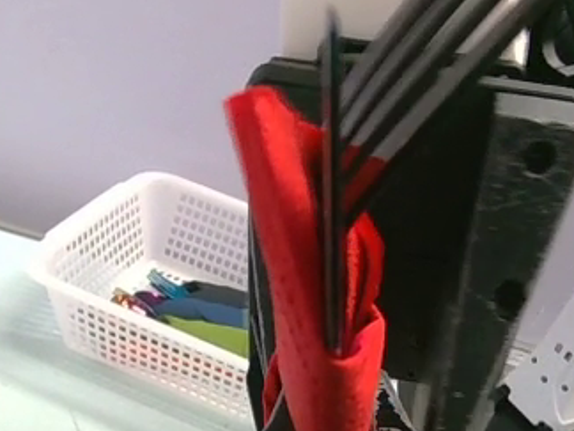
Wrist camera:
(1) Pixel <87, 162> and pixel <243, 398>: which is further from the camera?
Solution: That would be pixel <87, 162>.
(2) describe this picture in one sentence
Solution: a gripper with thin dark fingers holds a bunched red cloth up close, with a white plastic basket holding some colourful fabric on a pale table behind it.
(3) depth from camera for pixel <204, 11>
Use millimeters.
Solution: Close to 785 mm.
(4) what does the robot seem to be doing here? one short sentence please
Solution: it seems to be holding up a piece of cloth, probably to move it into or out of the basket.
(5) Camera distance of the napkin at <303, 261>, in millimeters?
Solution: Close to 87 mm.
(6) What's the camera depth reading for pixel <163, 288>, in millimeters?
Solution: Roughly 796 mm.
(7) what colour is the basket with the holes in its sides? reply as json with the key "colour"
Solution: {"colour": "white"}
